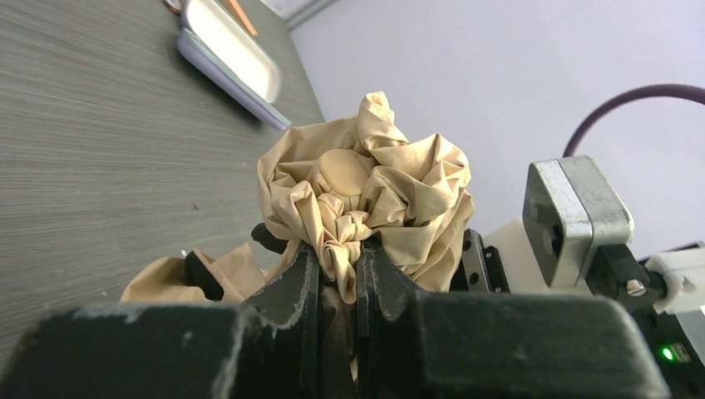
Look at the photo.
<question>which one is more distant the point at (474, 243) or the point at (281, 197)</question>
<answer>The point at (474, 243).</answer>
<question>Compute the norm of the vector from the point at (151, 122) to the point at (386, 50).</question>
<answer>0.614 m.</answer>
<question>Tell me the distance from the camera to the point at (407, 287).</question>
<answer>0.091 m.</answer>
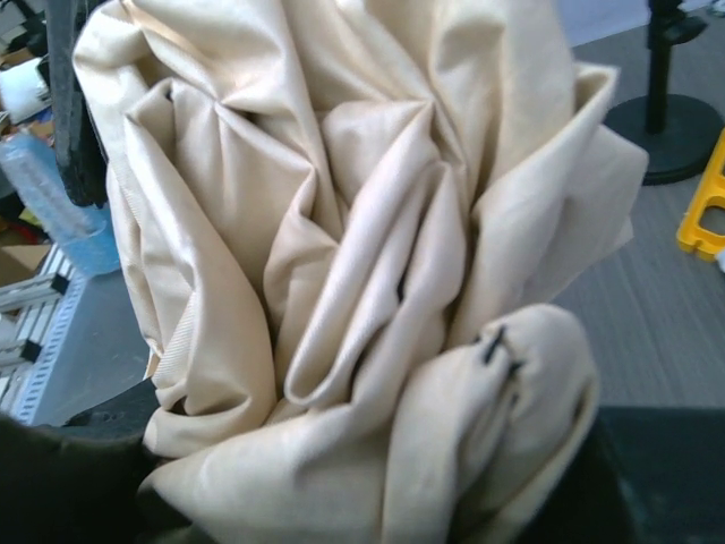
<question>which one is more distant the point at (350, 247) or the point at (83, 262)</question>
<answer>The point at (83, 262).</answer>
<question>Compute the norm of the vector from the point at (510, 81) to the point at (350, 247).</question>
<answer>0.036 m.</answer>
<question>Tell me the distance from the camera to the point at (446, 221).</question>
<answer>0.074 m.</answer>
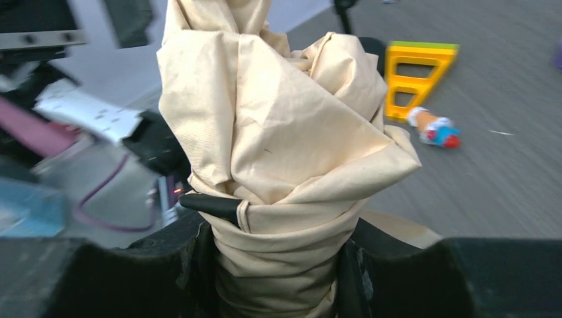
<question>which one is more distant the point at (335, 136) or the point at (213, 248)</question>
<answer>The point at (213, 248).</answer>
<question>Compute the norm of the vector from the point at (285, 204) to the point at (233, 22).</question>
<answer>0.053 m.</answer>
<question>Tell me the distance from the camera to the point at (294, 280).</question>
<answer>0.083 m.</answer>
